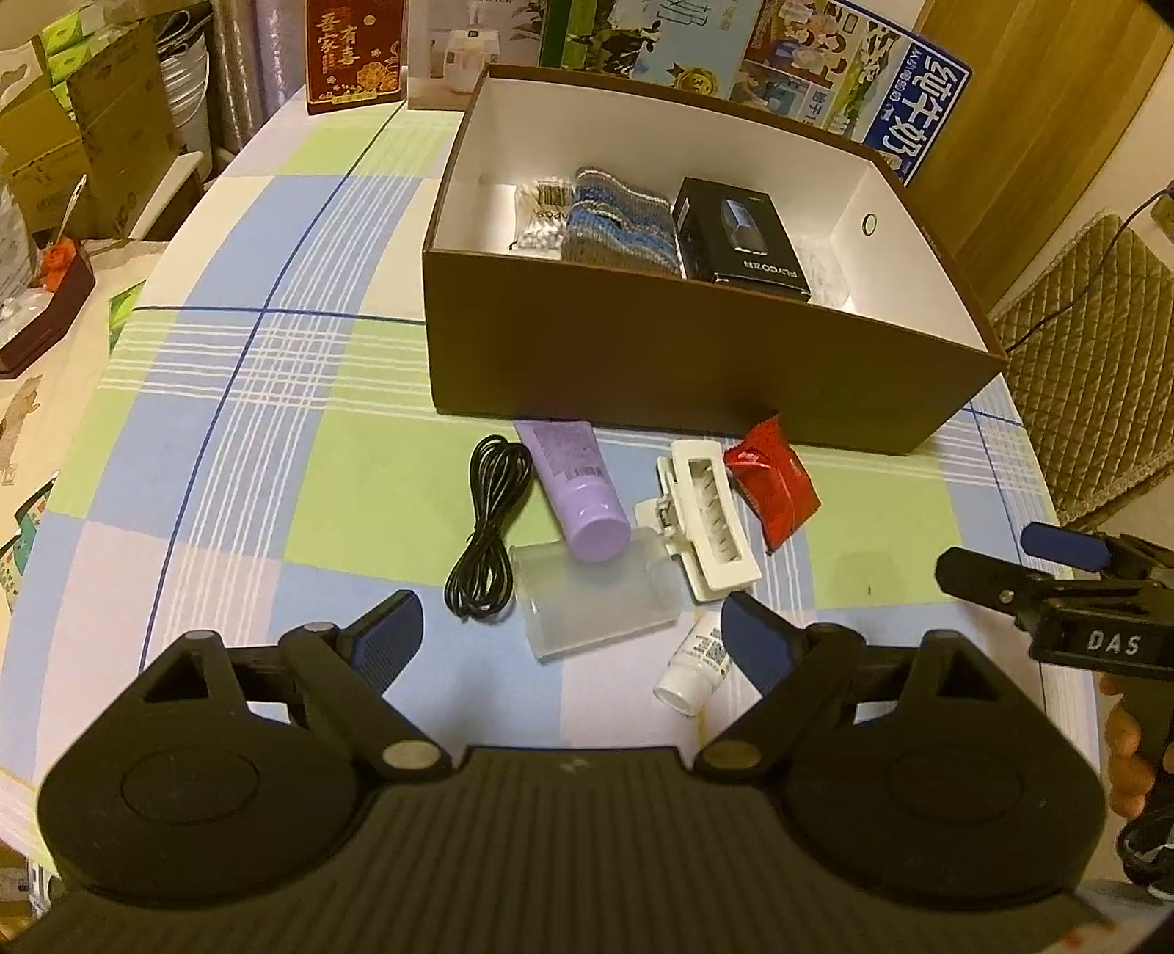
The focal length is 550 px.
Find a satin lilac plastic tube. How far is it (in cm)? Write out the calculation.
Pixel: (580, 489)
Edges: (547, 497), (607, 471)
Span in the image = √((607 − 547)² + (497 − 471)²) = 65 px
Physical span ≈ 3.1 cm
Depth = focal length × physical span / span in the image = 550 × 3.1 / 65 = 26.2 cm
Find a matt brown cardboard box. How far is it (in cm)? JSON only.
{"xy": [705, 360], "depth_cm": 26.9}
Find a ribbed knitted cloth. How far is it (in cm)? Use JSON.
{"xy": [621, 224], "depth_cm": 37.4}
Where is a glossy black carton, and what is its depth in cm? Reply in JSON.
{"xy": [742, 239], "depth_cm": 36.9}
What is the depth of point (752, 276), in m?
0.349
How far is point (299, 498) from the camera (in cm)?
26.9
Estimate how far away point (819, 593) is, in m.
0.293
